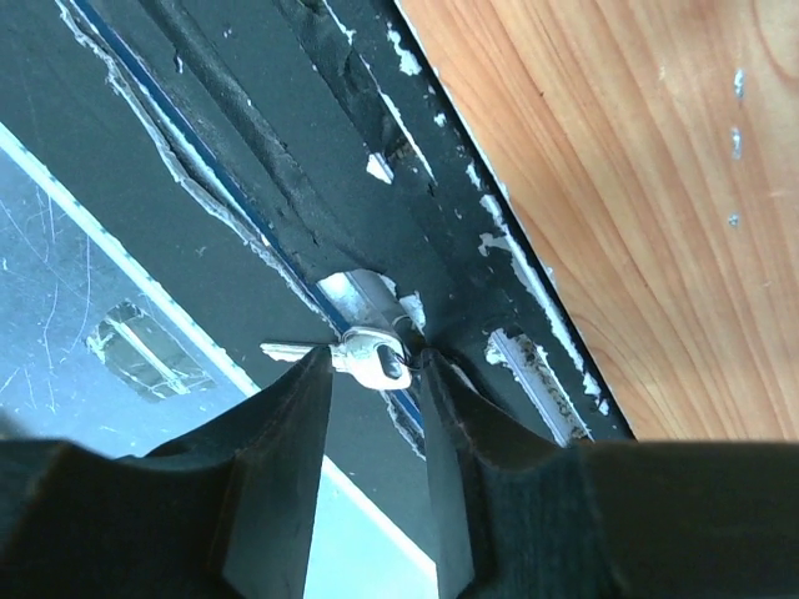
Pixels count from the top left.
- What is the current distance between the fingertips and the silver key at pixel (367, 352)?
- Distance is 0.4 centimetres.
